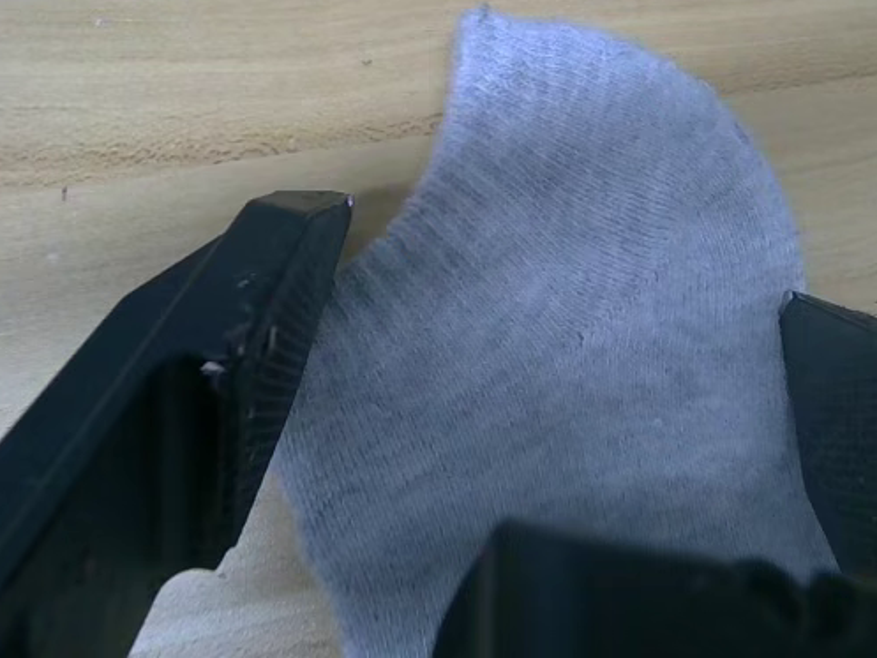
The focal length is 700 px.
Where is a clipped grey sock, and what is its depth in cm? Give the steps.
Pixel: (549, 350)
Edge pixels: (466, 16), (576, 530)
Size in the image = √((576 − 466)² + (530 − 16)²) = 526 px
Real size ≈ 8.0 cm
Distance from the camera = focal length × real size / size in the image = 700 × 8.0 / 526 = 10.6 cm
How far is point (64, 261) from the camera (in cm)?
10.3
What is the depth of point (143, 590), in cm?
6.2
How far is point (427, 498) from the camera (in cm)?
9.1
